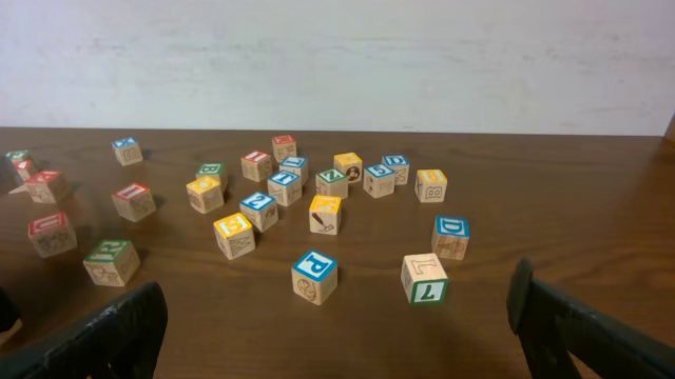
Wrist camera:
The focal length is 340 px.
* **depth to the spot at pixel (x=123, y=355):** 7.6cm.
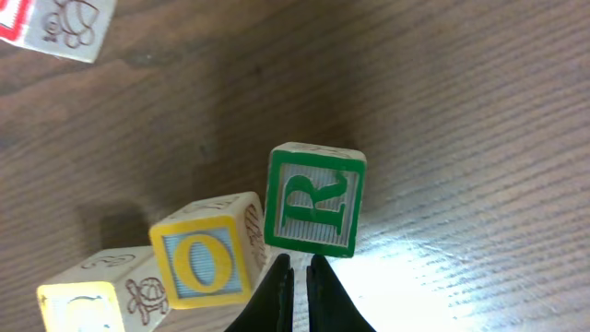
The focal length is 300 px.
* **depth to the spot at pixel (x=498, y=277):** 11.6cm.
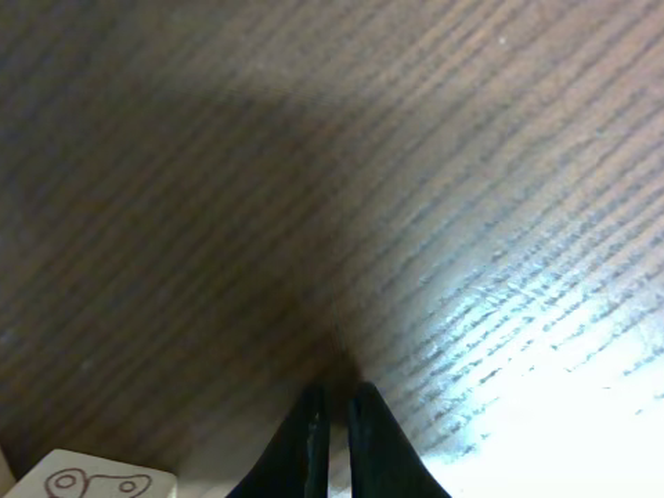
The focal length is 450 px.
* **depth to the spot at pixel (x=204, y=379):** 9.7cm.
